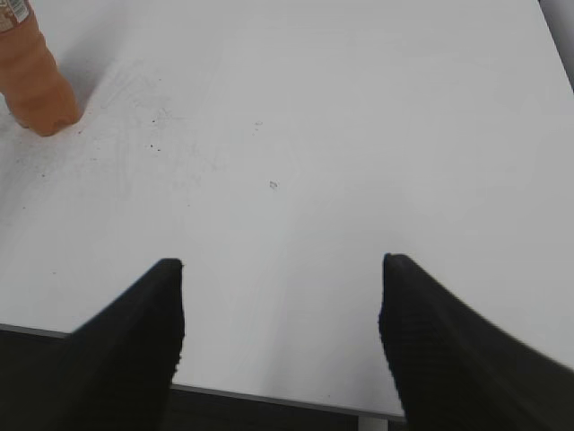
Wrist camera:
Along the direction of approach, how far does the bottle at pixel column 40, row 99 lie ahead of the tips in cm? Reply in plain English.
Roughly 33.1 centimetres.

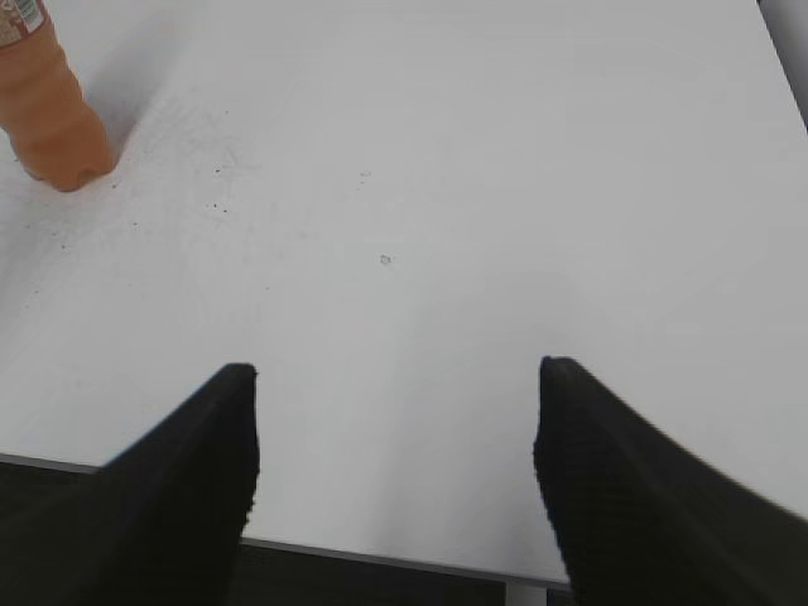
Along the direction of approach, how far does the bottle at pixel column 57, row 135 lie ahead of the tips in cm? Reply in plain English.
Roughly 33.1 centimetres.

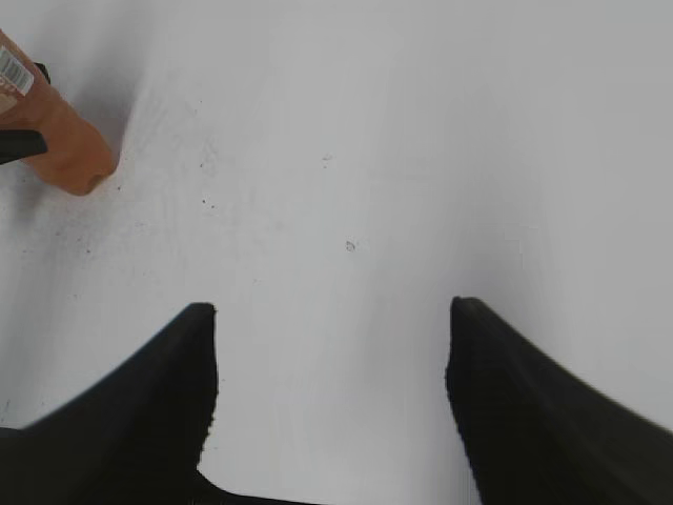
Along the direction of approach, how far does the bottle at pixel column 76, row 162 lie ahead of the tips in cm? Reply in plain English.
Roughly 31.7 centimetres.

